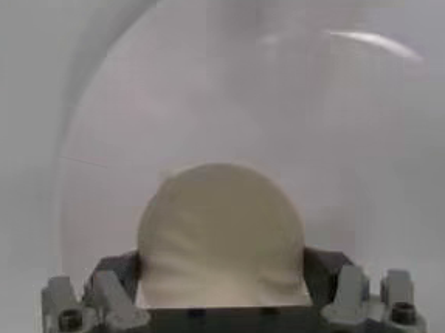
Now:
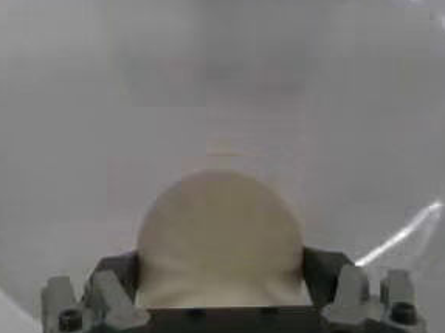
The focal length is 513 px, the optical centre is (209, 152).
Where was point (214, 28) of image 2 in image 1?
[331, 155]
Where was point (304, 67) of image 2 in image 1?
[416, 196]
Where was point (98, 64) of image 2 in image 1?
hidden
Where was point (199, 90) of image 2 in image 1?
[312, 212]
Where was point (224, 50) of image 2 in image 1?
[339, 175]
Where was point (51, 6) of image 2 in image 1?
[182, 128]
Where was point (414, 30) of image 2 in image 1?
out of view
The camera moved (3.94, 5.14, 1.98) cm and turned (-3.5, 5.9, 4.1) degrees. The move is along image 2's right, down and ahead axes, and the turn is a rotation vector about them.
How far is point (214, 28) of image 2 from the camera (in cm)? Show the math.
In image 1: (331, 155)
Lens distortion: small
Without the rotation = (331, 155) rotated by (3.5, -5.9, -4.1) degrees = (275, 117)
Disparity in y = 117 - 28 = 89 px
Pixels from centre = 117 - 152 = -35 px
Depth = (focal length · move down - pixels from centre · move ahead) / disparity = (513 · 5.14 - (-35) · 1.98) / 89 = (2636.82 - (-69.3)) / 89 = 2706.12 / 89 = 30.4 cm
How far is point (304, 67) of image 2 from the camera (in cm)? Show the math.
In image 1: (416, 196)
Lens distortion: small
Without the rotation = (416, 196) rotated by (3.5, -5.9, -4.1) degrees = (358, 151)
Disparity in y = 151 - 67 = 84 px
Pixels from centre = 151 - 152 = -1 px
Depth = (focal length · move down - pixels from centre · move ahead) / disparity = (513 · 5.14 - (-1) · 1.98) / 84 = (2636.82 - (-1.98)) / 84 = 2638.8 / 84 = 31.4 cm
